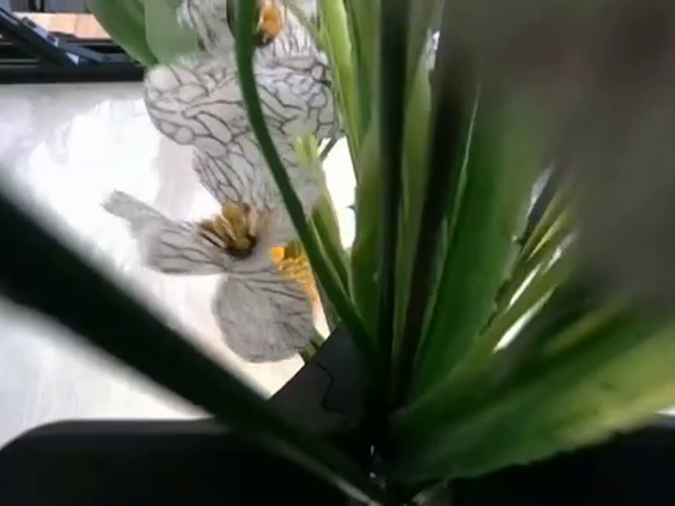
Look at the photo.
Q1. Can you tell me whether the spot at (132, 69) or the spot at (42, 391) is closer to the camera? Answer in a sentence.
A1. Between the spot at (132, 69) and the spot at (42, 391), the lens is nearest to the spot at (42, 391).

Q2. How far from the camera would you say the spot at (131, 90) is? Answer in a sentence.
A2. Along the camera's viewing axis, the spot at (131, 90) is 521 millimeters out.

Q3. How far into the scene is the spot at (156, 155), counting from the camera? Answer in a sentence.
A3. Seen from the camera, the spot at (156, 155) lies at a depth of 453 millimeters.

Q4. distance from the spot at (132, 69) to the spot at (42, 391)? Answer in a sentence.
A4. The direct distance between the spot at (132, 69) and the spot at (42, 391) works out to 384 millimeters.

